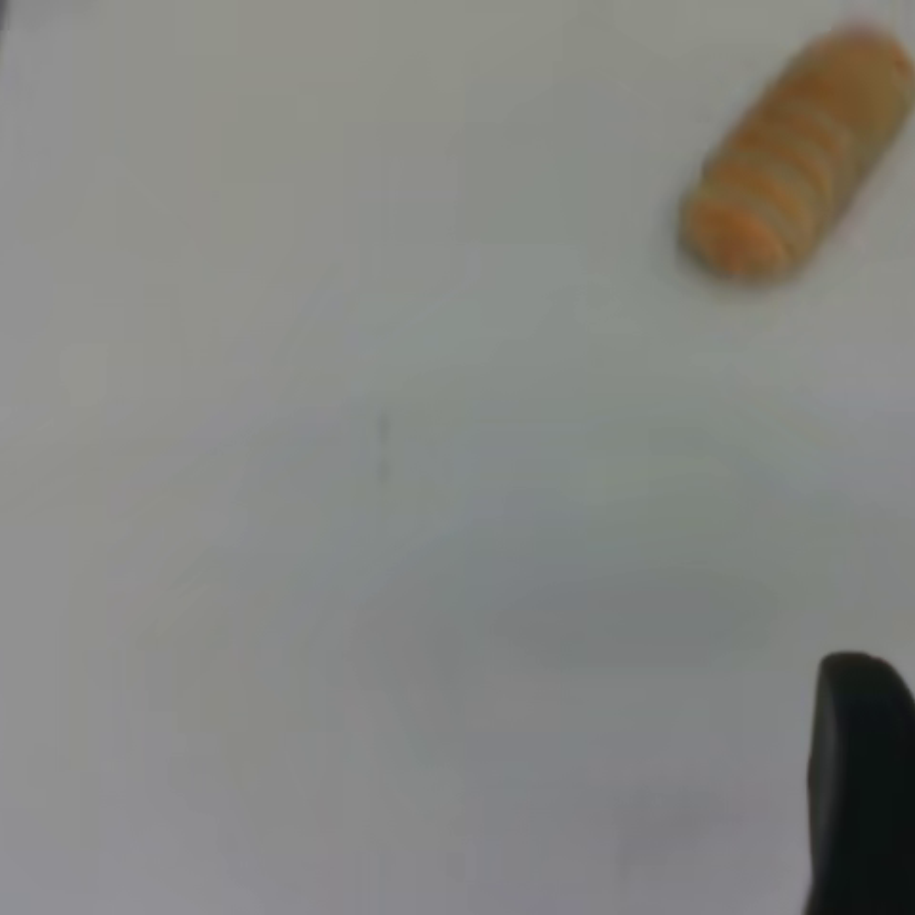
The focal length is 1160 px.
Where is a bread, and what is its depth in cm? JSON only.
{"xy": [801, 155], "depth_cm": 52.2}
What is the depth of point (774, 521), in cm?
48.7
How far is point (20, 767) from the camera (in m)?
0.452
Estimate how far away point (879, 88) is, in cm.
54.9
